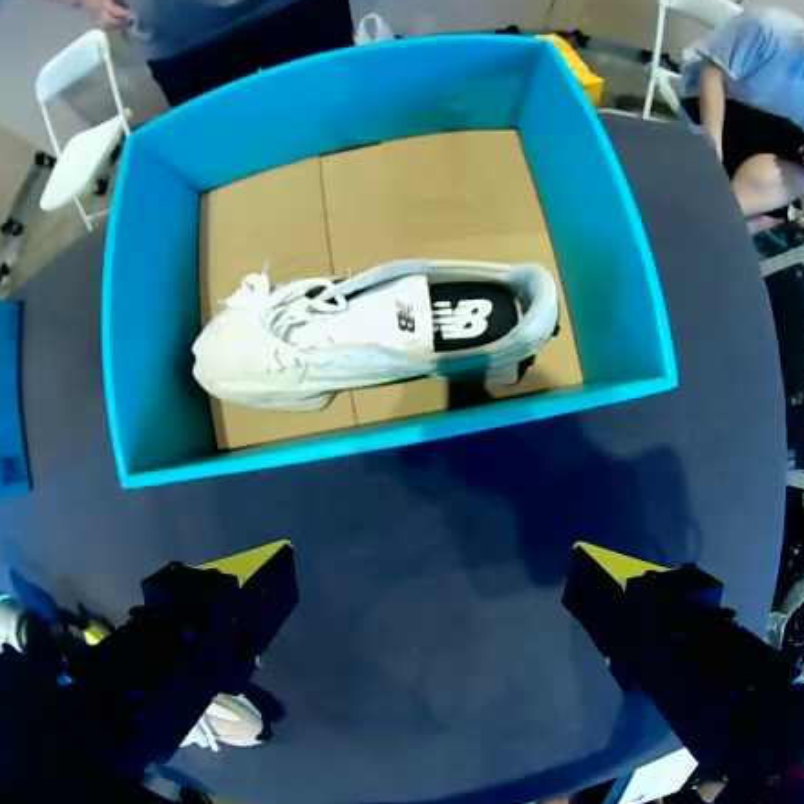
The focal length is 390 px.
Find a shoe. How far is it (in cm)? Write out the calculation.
Position in the image: (300, 342)
Edges: (370, 270), (380, 381)
Size in pixels = √((380 − 370)² + (381 − 270)²) = 111 px
Physical size ≈ 7.2 cm
Distance from the camera = focal length × physical size / size in pixels = 390 × 7.2 / 111 = 25.3 cm
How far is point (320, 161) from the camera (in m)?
0.328
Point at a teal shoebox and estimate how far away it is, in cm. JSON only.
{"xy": [337, 101], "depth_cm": 25.1}
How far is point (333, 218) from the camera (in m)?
0.331
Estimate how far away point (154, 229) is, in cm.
24.7
